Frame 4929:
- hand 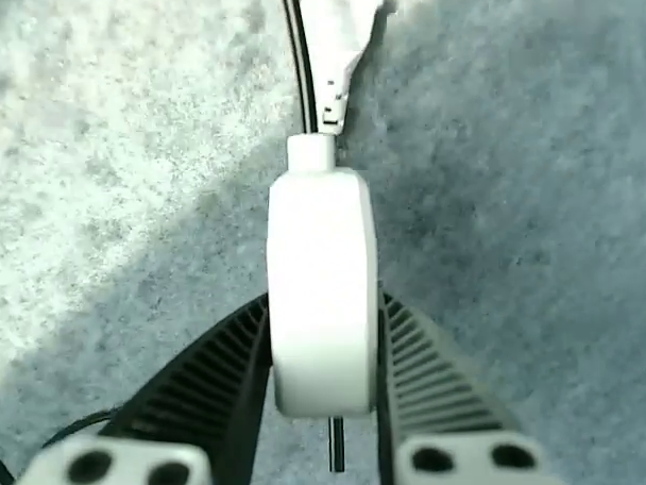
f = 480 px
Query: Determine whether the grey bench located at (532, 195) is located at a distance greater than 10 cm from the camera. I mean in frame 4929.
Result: Yes
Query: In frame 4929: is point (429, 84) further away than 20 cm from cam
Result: No
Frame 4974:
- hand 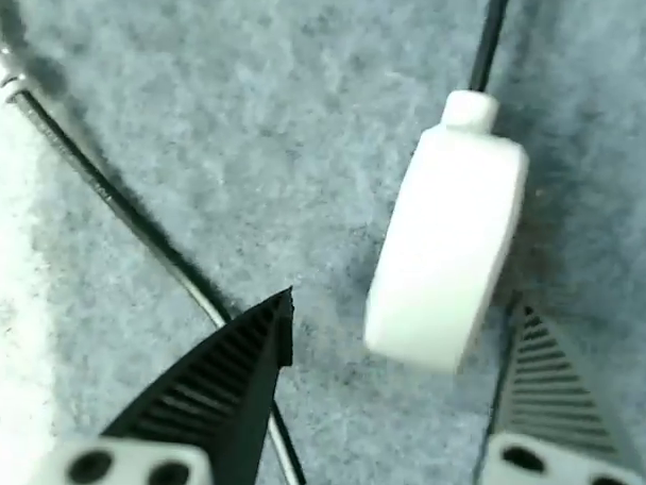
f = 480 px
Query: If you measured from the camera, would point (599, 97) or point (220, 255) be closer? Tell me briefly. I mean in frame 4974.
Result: Point (599, 97), it seems.
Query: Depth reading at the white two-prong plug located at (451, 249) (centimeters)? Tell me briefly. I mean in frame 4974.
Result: Estimated at 9.2 cm.
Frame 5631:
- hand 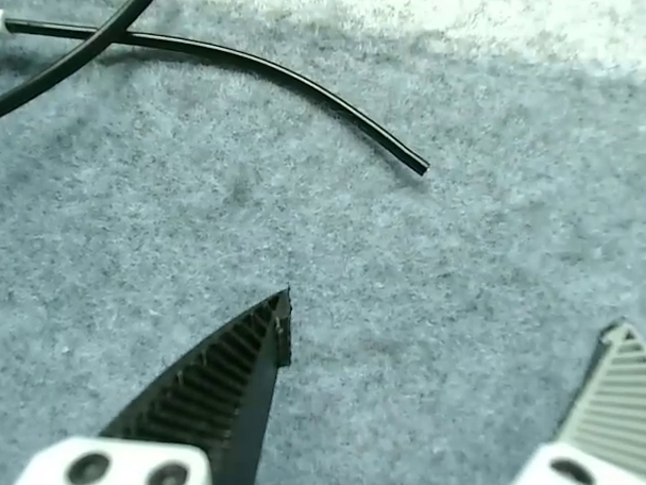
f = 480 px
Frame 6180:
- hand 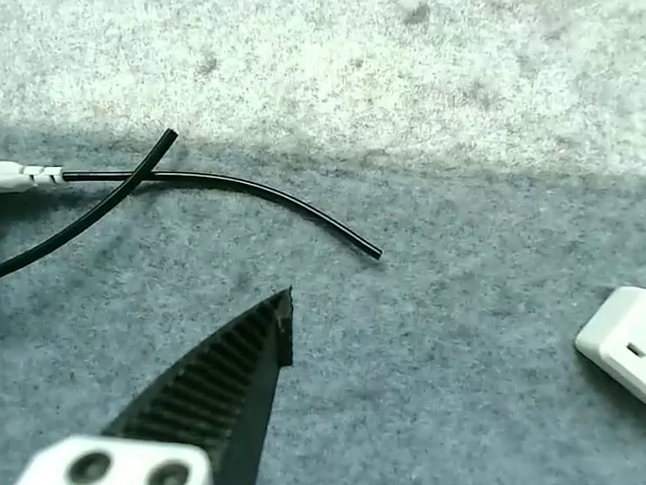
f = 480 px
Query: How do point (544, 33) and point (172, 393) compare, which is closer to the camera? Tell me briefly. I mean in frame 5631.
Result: It's point (172, 393).
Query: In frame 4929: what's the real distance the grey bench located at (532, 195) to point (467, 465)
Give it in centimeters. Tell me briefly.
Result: About 10.2 cm apart.
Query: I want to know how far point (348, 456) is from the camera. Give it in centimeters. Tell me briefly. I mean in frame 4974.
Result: Estimated at 15.5 cm.
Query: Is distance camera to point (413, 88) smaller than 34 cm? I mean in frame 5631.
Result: Yes
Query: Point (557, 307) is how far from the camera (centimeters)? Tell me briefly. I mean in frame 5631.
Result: 14.0 cm or so.
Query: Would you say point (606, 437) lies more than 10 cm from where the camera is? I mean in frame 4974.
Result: No
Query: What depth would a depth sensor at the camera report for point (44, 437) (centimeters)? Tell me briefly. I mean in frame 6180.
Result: The camera is 18.9 cm from point (44, 437).
